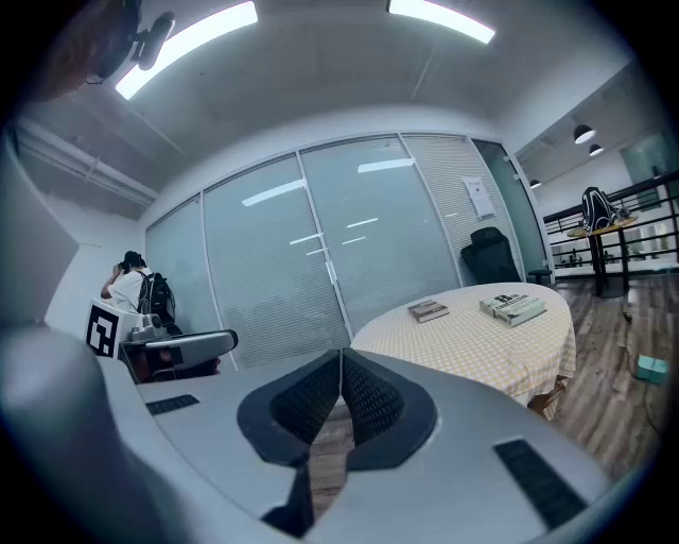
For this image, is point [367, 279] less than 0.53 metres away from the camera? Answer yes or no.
No

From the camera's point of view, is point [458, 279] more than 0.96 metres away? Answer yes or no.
Yes

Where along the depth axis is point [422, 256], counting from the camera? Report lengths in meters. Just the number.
1.30

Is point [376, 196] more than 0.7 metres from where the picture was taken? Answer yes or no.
Yes

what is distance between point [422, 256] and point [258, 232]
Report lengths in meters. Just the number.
1.44

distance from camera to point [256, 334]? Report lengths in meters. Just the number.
1.23

